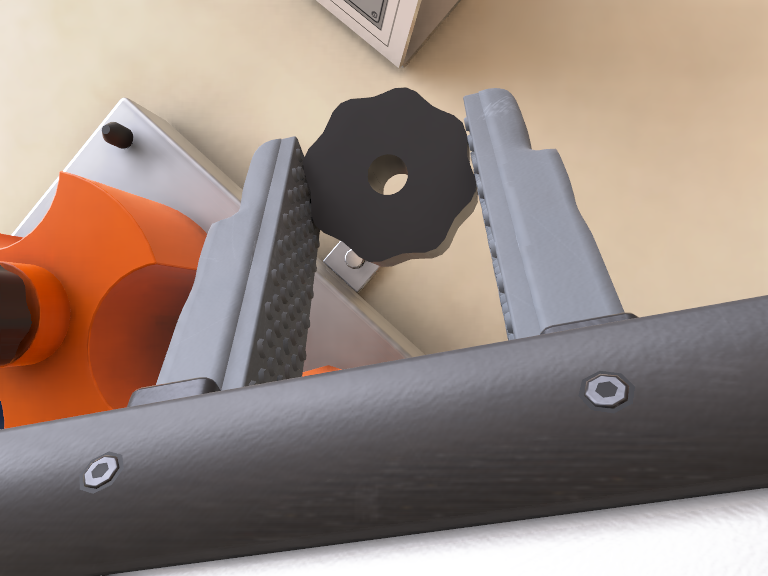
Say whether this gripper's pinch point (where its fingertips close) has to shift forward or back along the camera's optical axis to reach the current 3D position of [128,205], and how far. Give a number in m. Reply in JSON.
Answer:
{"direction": "forward", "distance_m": 0.087}

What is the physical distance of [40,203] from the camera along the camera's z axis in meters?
0.310

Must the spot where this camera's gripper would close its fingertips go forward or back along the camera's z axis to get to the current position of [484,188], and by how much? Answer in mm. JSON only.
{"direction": "back", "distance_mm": 38}

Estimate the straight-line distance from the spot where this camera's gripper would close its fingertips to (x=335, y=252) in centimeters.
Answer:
17.6

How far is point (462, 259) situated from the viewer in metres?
0.316

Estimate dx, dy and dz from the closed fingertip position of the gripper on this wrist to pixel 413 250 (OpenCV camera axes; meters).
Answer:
(0.005, 0.022, -0.011)

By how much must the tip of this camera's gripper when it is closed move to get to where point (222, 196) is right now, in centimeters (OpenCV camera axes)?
(-7.3, -1.1, 14.5)

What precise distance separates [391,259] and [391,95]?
3.5 cm

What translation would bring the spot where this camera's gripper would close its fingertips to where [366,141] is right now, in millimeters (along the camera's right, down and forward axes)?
(-5, -1, -8)

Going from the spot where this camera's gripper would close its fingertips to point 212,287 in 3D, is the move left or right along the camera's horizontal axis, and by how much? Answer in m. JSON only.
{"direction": "left", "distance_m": 0.030}

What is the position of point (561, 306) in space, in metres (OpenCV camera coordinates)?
(0.023, 0.002, 0.086)

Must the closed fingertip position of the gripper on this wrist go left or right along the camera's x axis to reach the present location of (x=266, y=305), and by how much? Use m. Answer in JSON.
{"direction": "left", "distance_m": 0.020}

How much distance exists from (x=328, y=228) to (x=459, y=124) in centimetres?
3.5

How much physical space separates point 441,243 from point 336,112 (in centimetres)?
3.7

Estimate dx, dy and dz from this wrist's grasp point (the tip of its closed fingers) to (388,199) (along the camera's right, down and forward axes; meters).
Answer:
(0.000, 0.012, -0.009)

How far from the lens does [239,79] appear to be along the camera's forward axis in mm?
339

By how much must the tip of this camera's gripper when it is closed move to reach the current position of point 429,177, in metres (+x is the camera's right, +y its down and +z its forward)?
(0.009, 0.007, -0.011)

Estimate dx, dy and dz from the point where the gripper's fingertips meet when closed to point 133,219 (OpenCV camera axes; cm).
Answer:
(-8.9, 0.6, 8.0)

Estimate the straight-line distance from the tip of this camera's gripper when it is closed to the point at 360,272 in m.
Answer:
0.173

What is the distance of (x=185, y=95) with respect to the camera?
343 millimetres
